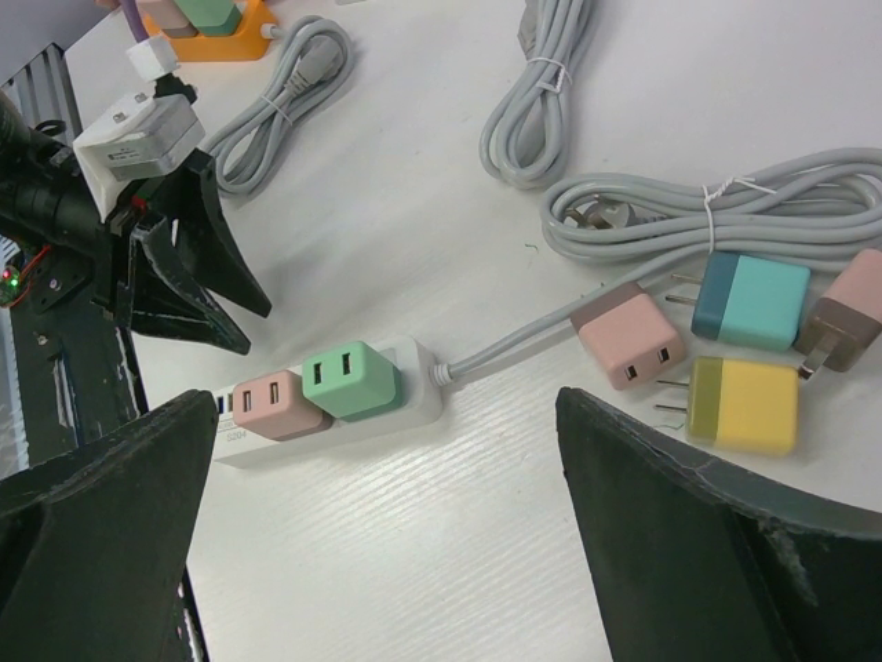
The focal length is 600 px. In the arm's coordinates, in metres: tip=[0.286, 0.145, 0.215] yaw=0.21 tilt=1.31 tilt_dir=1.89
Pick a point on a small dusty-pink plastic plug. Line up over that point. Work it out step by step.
Small dusty-pink plastic plug: pixel (633, 341)
Spot straight below the gripper: (530, 501)
Offset right in the image: about 0.066 m
Offset up in the image: about 0.073 m
Image right, in the arm's axes = (cos(yaw), sin(yaw)) = (cos(0.21), sin(0.21)) = (0.978, 0.208)
Image up, in the arm's axes = (-sin(yaw), cos(yaw)) = (-0.208, 0.978)
Move = offset right * image right + offset up * image up = 0.066 * (0.978, 0.208) + 0.073 * (-0.208, 0.978) = (0.049, 0.085) m
Goal = tip + move = (0.286, 0.145) + (0.049, 0.085) = (0.335, 0.230) m
Distance to move = sqrt(0.049^2 + 0.085^2) = 0.098 m
Already lined up (within 0.02 m)? 0.098 >= 0.02, so no
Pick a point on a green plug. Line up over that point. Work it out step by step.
Green plug: pixel (353, 386)
Spot straight below the gripper: (530, 501)
Offset right in the image: about -0.073 m
Offset up in the image: about 0.053 m
Image right, in the arm's axes = (cos(yaw), sin(yaw)) = (cos(0.21), sin(0.21)) = (0.978, 0.208)
Image up, in the arm's axes = (-sin(yaw), cos(yaw)) = (-0.208, 0.978)
Move = offset right * image right + offset up * image up = -0.073 * (0.978, 0.208) + 0.053 * (-0.208, 0.978) = (-0.082, 0.037) m
Goal = tip + move = (0.286, 0.145) + (-0.082, 0.037) = (0.204, 0.182) m
Distance to move = sqrt((-0.082)^2 + 0.037^2) = 0.090 m
Already lined up (within 0.02 m)? 0.090 >= 0.02, so no
